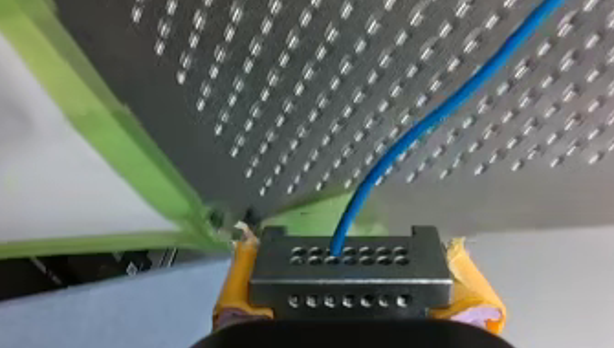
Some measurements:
From where the picture was taken, the spot at (21, 54) is about 310 millimeters away.
The Euclidean distance from the small grey block near (352, 266) to the green tape near (116, 114) measures 254 millimeters.
Measured from the camera, the closer of the spot at (448, 200) and the small grey block near (352, 266) is the small grey block near (352, 266).
For the perforated table near (252, 59) versus the spot at (184, 154), the deeper object is the spot at (184, 154).
